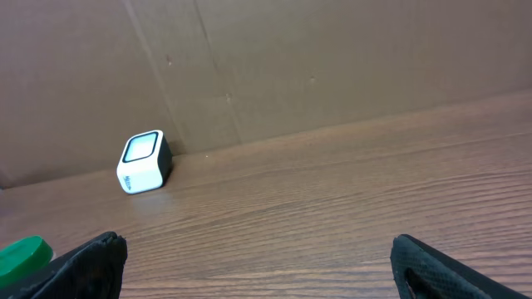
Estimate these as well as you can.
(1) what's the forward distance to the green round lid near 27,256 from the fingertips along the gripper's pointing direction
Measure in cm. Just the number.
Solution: 15.7
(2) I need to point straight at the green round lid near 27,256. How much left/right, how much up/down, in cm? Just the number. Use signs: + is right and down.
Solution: -27.6, 17.2
